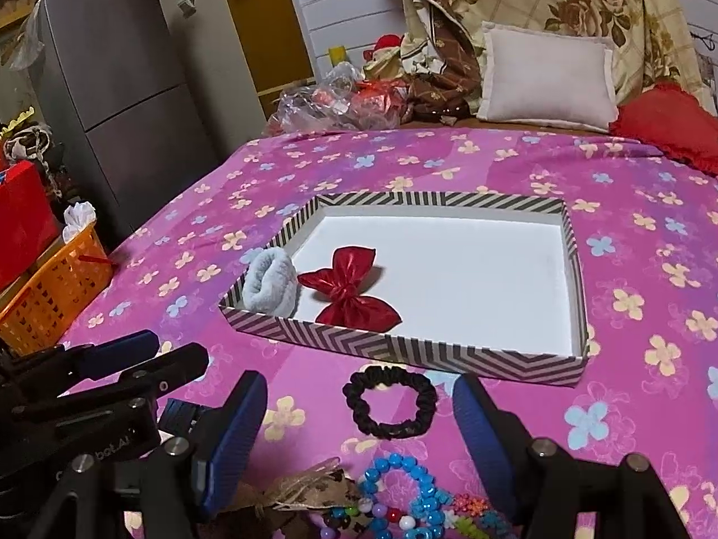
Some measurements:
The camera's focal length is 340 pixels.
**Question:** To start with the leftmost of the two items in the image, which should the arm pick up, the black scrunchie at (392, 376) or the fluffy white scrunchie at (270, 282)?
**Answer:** The fluffy white scrunchie.

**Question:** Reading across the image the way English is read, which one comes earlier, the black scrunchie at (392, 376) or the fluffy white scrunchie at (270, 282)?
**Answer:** The fluffy white scrunchie.

